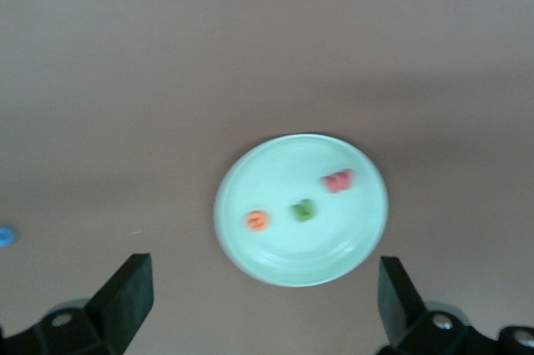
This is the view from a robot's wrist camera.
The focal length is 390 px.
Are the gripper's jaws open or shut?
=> Open
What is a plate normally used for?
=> Serving or holding food
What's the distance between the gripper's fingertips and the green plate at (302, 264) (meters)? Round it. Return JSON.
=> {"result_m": 0.35}
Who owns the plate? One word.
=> Unknown
